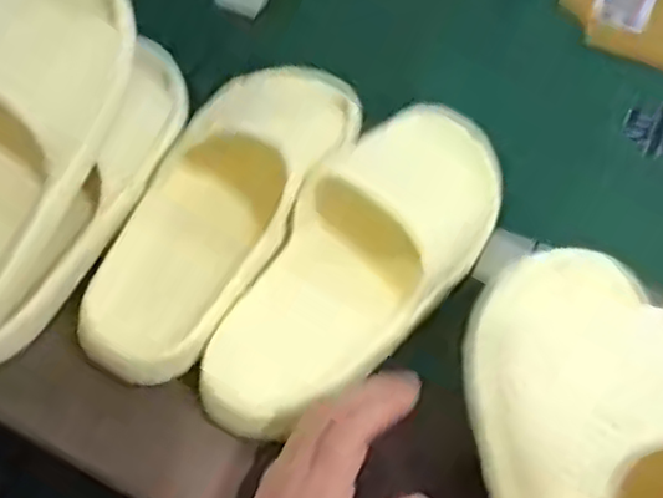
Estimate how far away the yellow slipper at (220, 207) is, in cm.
50.6
